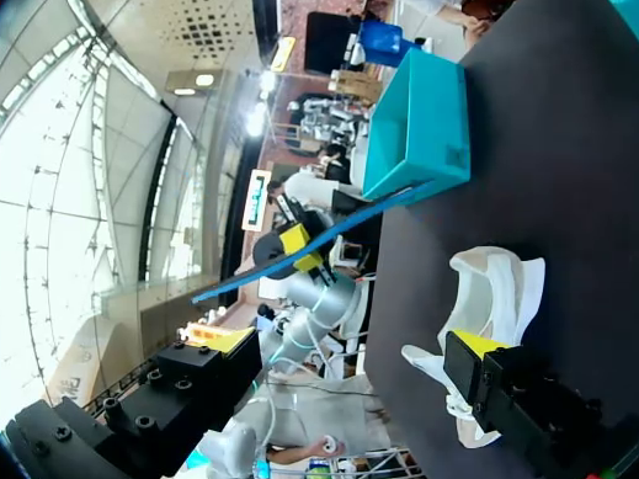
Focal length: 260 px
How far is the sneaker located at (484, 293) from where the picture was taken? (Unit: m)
0.27
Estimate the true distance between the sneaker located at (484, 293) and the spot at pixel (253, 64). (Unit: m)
7.28
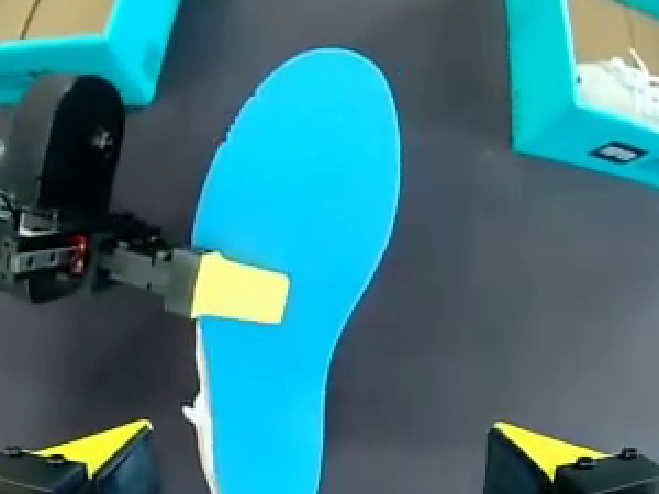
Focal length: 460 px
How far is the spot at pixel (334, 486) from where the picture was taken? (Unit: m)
0.44
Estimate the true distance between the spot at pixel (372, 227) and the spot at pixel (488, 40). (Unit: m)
0.43
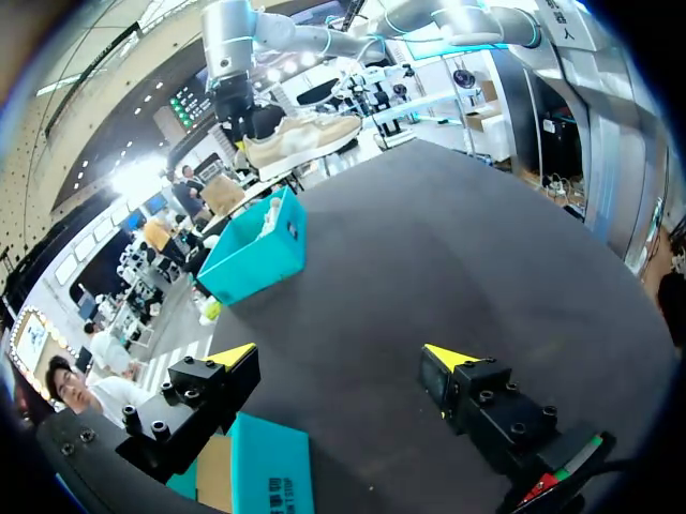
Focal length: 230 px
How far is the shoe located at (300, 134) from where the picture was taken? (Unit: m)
0.44
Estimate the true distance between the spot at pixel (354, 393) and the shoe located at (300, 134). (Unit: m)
0.51
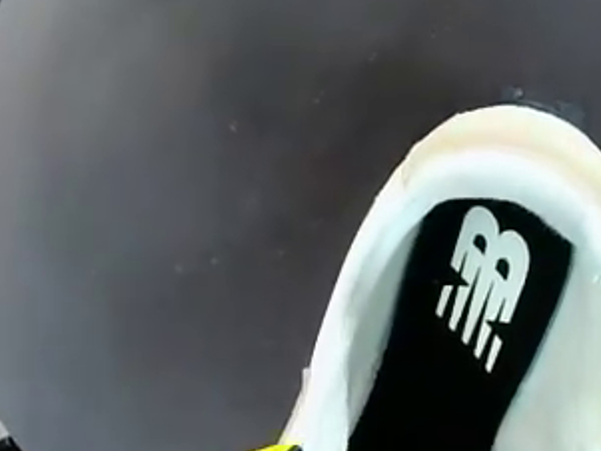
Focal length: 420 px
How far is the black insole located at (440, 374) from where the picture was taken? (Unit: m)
0.15
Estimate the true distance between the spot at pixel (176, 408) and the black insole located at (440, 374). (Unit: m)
0.20
